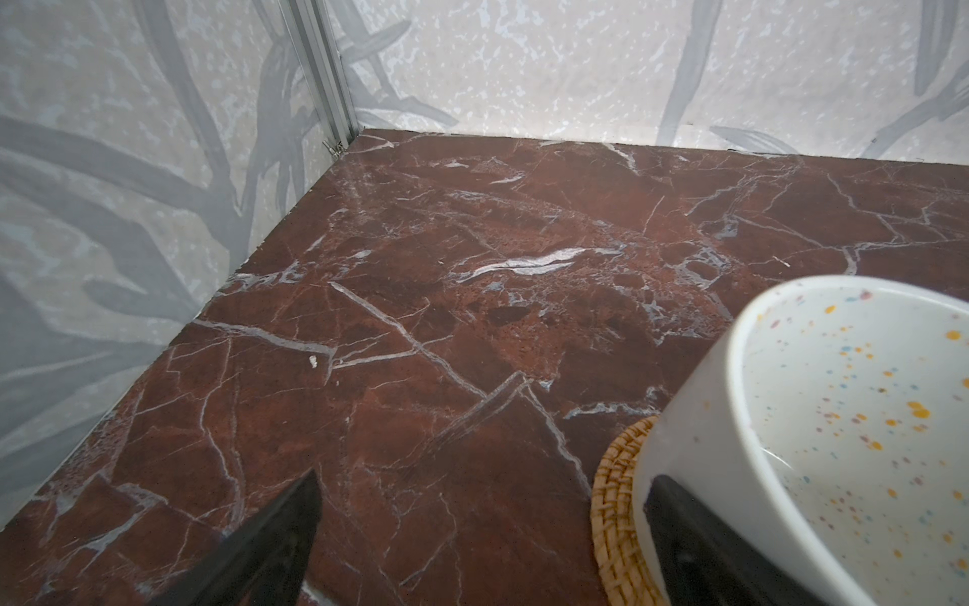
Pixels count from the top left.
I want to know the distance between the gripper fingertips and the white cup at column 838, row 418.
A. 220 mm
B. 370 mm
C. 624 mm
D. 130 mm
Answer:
D.
